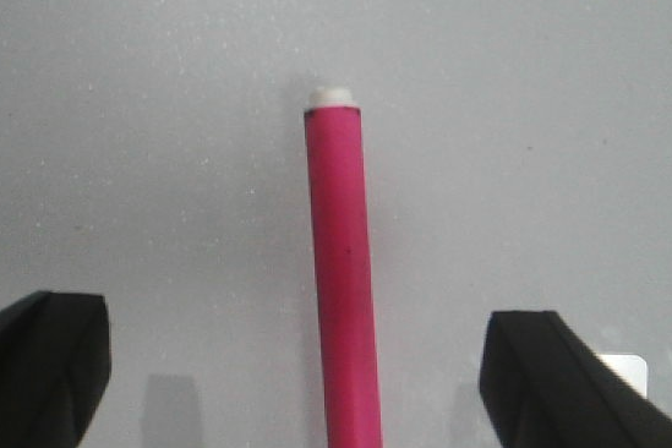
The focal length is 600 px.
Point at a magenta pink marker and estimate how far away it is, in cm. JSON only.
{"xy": [333, 121], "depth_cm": 15.8}
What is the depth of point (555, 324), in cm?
10.1
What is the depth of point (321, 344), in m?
0.165
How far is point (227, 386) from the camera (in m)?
0.174
